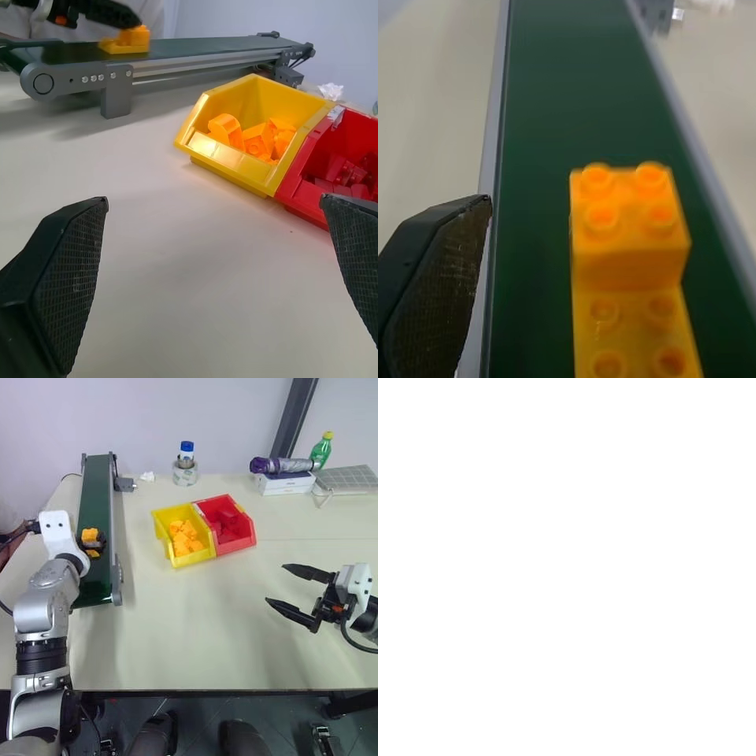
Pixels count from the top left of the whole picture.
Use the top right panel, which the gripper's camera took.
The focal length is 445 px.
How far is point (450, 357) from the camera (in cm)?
7.5
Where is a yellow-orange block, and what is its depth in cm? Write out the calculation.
Location: (634, 284)
Endpoints: (571, 294), (682, 288)
Span in pixels = sqrt((682 - 571)^2 + (294 - 288)^2) = 111 px
Actual span ≈ 2.9 cm
Depth = focal length * actual span / span in pixels = 445 * 2.9 / 111 = 11.6 cm
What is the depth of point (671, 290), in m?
0.117
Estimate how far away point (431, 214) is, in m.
0.084
